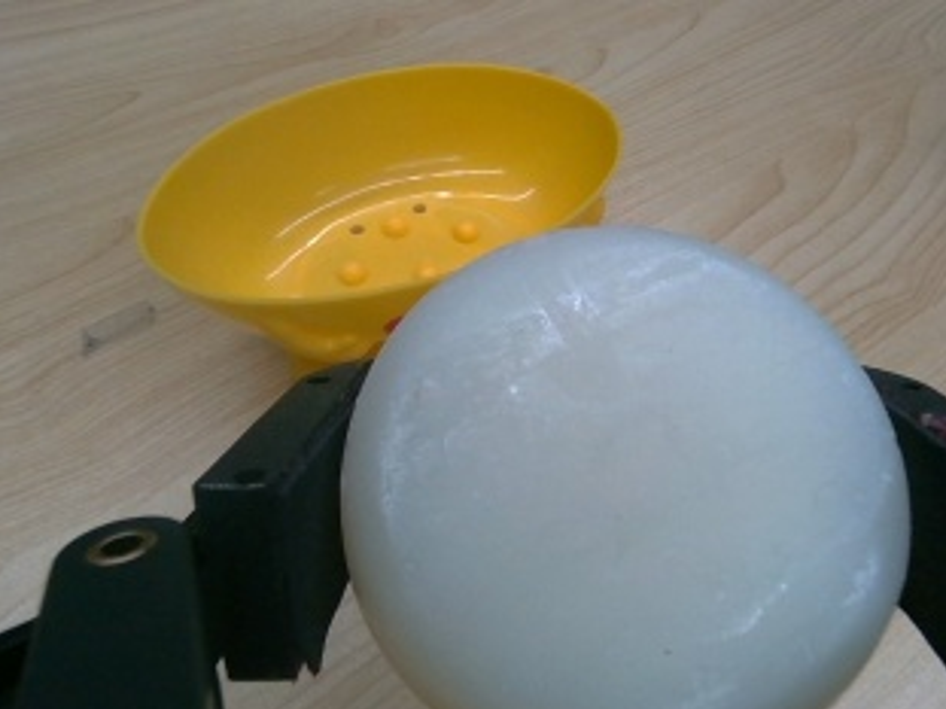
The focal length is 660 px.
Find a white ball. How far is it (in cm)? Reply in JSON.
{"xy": [625, 518], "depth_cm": 6.7}
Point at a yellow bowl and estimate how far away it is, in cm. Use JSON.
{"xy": [403, 168], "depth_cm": 19.9}
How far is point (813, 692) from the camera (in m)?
0.065
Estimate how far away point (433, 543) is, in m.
0.068
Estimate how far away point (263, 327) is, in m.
0.150
